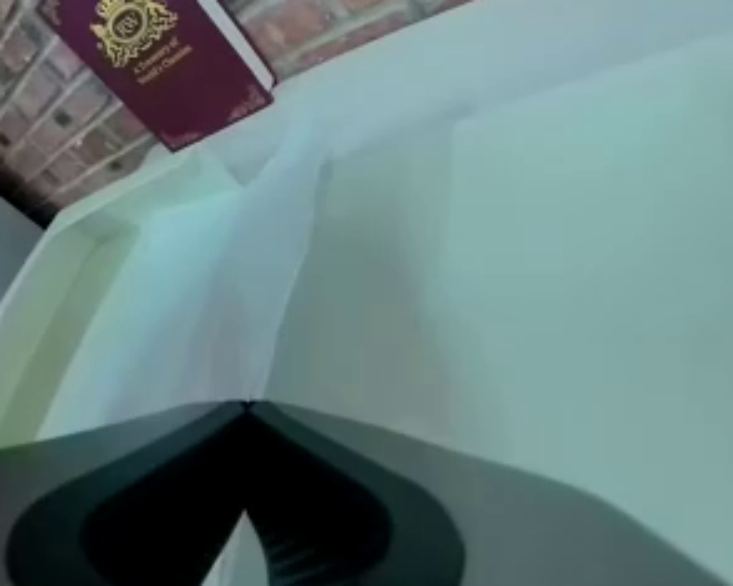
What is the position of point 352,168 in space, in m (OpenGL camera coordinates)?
(-0.006, 0.077, -0.228)

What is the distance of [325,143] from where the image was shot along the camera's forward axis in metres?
0.251

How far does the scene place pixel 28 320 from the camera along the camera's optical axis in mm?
244

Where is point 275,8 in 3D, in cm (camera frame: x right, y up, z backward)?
(-6.7, 25.2, -26.8)

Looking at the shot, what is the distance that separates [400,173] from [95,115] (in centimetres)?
43.8

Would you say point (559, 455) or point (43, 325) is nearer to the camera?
point (559, 455)

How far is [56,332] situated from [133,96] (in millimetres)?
252

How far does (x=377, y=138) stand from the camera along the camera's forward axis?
0.766 ft

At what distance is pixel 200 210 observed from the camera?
25.1cm

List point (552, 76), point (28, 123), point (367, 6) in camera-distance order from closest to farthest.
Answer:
point (552, 76) < point (367, 6) < point (28, 123)

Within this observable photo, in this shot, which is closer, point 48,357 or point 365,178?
point 365,178

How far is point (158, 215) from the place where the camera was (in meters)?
0.267

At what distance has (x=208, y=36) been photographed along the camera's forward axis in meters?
0.247

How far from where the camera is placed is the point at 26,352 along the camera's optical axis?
0.242 metres

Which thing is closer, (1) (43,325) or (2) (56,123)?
(1) (43,325)

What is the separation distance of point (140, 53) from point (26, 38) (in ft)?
0.691

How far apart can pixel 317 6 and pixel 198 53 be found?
0.382ft

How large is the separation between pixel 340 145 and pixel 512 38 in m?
0.140

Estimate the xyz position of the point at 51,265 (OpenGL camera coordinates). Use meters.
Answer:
(-0.283, 0.014, -0.264)

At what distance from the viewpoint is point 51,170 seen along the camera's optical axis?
0.477 m

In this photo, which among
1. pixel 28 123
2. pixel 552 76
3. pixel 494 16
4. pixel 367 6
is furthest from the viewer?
pixel 28 123

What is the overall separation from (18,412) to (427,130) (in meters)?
0.384

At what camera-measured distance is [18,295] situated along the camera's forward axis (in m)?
0.236
